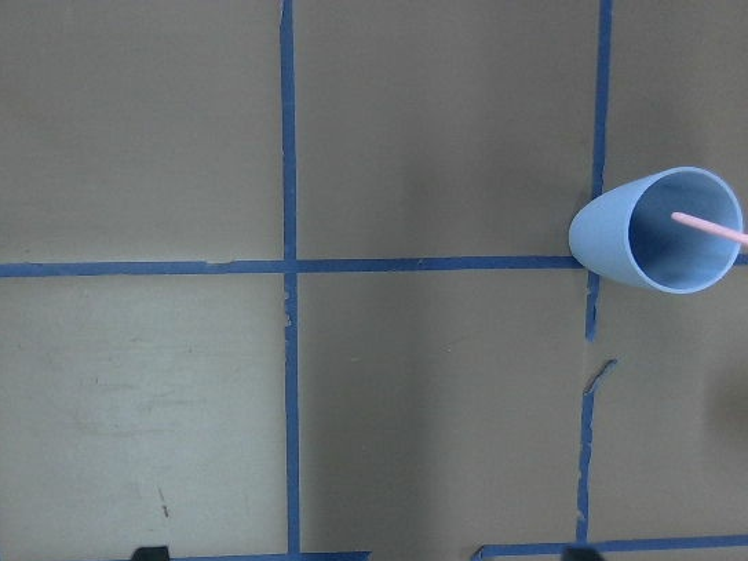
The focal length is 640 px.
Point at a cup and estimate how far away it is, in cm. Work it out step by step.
Position in the image: (675, 261)
Edge pixels: (640, 180), (676, 293)
Size in the image = √((676 - 640)² + (293 - 180)²) = 119 px
True size ≈ 7.8 cm
Distance from the camera = focal length × true size / size in the image = 640 × 7.8 / 119 = 41.9 cm
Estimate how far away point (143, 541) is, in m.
0.52
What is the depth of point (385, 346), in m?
0.51
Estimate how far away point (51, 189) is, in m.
0.48
